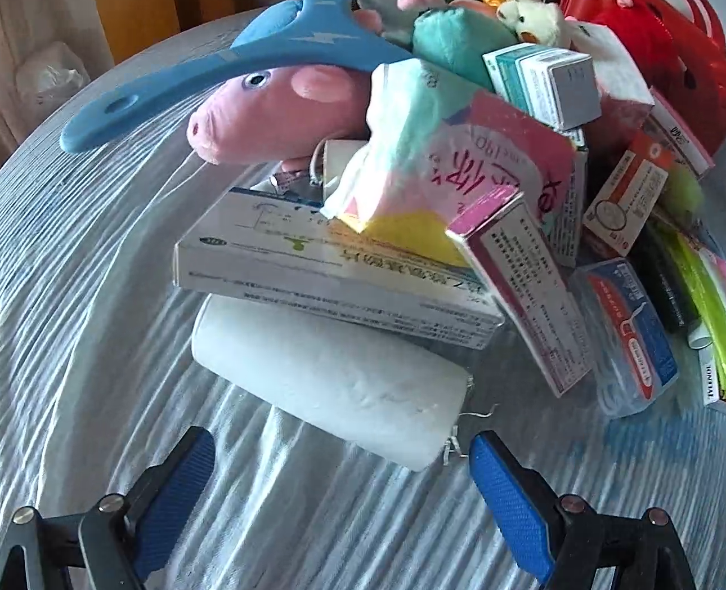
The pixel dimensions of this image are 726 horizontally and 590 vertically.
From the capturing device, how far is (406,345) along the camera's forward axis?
120 mm

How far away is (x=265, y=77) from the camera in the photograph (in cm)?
15.2

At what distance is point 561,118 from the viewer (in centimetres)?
13.4

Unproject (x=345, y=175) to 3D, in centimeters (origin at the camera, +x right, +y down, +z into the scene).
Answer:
(-0.6, -4.8, 13.4)

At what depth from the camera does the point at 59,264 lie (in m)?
0.167

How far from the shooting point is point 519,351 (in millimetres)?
165

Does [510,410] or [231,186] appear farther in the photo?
[231,186]

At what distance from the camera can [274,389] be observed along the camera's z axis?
0.370ft

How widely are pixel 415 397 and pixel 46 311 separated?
0.220 meters

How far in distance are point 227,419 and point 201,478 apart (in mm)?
55

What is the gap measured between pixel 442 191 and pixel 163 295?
0.473ft

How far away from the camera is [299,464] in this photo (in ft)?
0.425

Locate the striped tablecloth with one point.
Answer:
(31, 305)

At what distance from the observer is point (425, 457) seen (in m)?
0.105

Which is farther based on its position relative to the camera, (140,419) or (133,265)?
(133,265)

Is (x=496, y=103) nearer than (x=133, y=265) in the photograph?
Yes

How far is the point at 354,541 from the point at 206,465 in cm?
7.4

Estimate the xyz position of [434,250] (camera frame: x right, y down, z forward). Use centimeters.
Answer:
(2.6, -1.6, 12.4)
